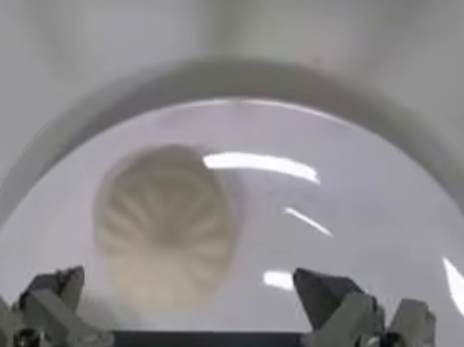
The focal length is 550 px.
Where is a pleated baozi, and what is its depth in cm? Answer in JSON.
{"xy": [159, 223], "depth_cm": 28.5}
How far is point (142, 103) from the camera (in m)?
0.333
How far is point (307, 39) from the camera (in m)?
0.331
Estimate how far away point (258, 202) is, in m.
0.325
